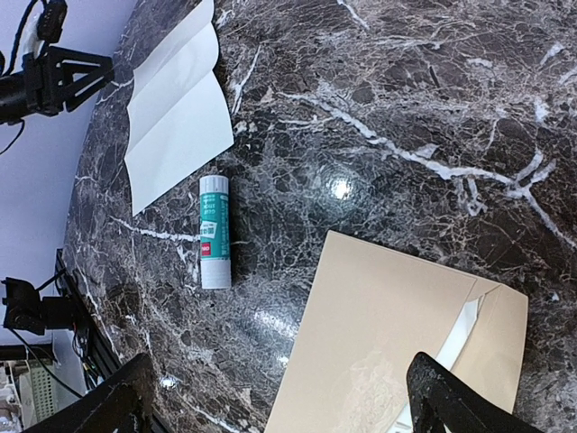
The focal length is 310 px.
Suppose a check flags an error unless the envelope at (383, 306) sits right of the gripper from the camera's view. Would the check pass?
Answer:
yes
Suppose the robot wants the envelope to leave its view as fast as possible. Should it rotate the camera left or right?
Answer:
left
